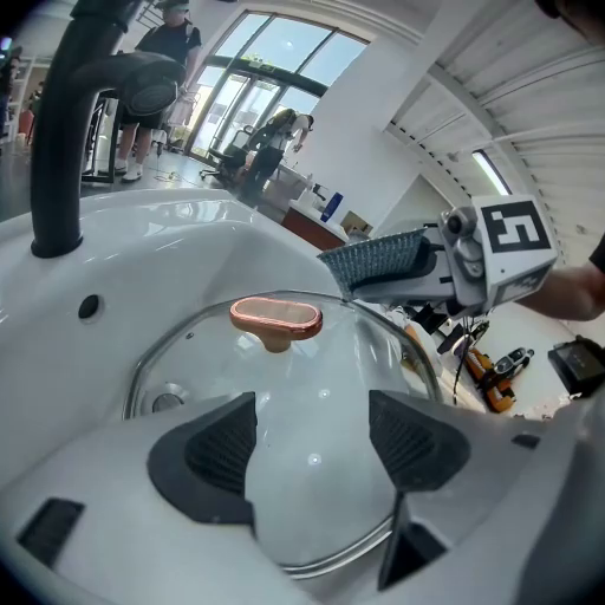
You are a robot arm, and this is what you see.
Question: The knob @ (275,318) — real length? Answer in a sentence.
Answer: Physically, the knob @ (275,318) is about 6.5 cm in length.

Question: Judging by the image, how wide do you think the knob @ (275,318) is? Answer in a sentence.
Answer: The true width of the knob @ (275,318) is 4.0 cm.

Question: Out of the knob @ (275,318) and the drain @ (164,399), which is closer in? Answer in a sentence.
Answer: In this photo, of the knob @ (275,318) and the drain @ (164,399), the one closer to the camera is the knob.

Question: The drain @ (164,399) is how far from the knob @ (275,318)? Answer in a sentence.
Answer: The straight-line distance between the knob @ (275,318) and the drain @ (164,399) is 16.5 cm.

